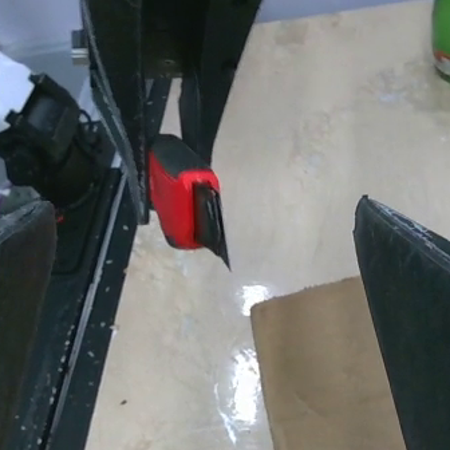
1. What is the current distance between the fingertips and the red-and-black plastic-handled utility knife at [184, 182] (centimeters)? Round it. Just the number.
2
